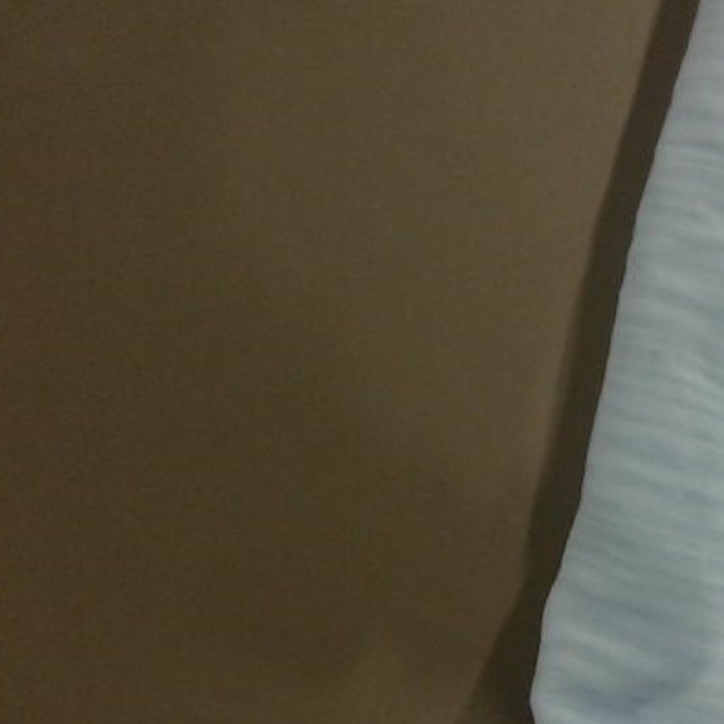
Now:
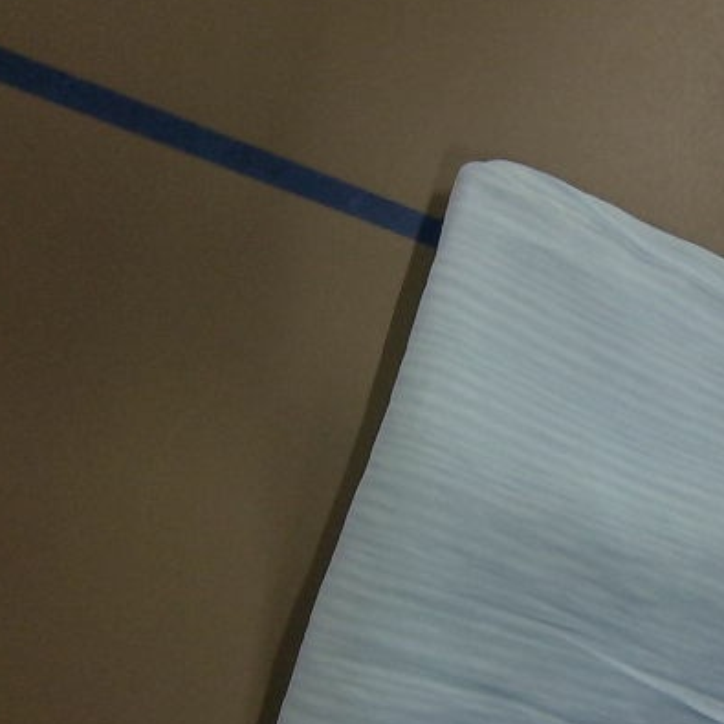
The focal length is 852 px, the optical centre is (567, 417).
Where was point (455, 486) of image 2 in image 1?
out of view
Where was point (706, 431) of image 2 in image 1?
out of view
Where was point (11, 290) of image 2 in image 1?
out of view
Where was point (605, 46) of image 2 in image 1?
out of view
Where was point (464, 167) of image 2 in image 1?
out of view
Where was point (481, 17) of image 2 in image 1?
out of view
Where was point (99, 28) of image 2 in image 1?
out of view
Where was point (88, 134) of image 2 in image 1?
out of view
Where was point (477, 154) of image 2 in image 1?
out of view
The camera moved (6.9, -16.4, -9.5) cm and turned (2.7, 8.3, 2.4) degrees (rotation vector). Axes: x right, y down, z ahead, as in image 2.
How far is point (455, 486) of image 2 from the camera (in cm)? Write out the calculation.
Same point in image 1: out of view, so can't triangulate
Depth: about 28.5 cm
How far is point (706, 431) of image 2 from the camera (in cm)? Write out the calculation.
Same point in image 1: out of view, so can't triangulate
Depth: about 32.0 cm
